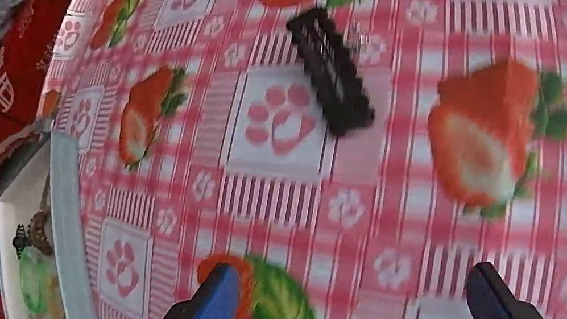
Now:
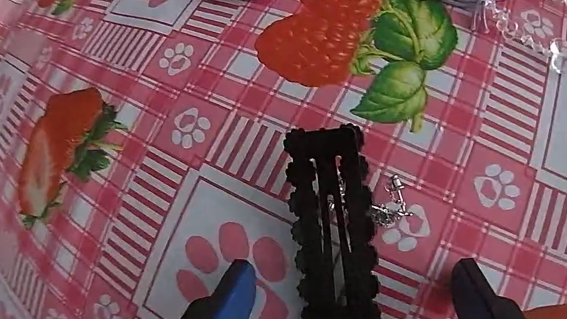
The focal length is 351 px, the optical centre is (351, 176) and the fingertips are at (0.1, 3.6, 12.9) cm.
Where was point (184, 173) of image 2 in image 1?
[237, 77]
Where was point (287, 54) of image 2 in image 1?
out of view
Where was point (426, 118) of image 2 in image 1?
out of view
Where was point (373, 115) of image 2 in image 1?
[336, 4]
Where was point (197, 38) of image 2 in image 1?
[223, 11]
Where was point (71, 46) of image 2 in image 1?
[136, 54]
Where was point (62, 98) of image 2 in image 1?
[141, 84]
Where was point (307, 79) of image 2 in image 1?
[294, 2]
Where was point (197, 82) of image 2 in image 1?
[231, 31]
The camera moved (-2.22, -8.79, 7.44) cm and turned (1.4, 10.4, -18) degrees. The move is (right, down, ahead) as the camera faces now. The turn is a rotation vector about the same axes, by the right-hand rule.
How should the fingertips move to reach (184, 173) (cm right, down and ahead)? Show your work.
Same point in image 1: (237, 77)
Lens distortion: too large to triangulate
Depth by eye ≈ 13.5 cm
Right of the camera ≈ -7.0 cm
Down from the camera ≈ -0.1 cm
From the fingertips = (right, down, depth) − fingertips = (-7.0, -0.1, 13.5) − (0.1, 3.6, 12.9) = (-7.1, -3.7, 0.6) cm
Would closing now pinch that exact spot? no
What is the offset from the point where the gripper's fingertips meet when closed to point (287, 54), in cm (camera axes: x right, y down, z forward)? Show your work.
Same point in image 1: out of view, so can't triangulate
Depth by eye ≈ 14.7 cm
Right of the camera ≈ -2.9 cm
Down from the camera ≈ -5.4 cm
From the fingertips = (right, down, depth) − fingertips = (-2.9, -5.4, 14.7) − (0.1, 3.6, 12.9) = (-3.0, -9.0, 1.8) cm
Would closing now pinch that exact spot? no
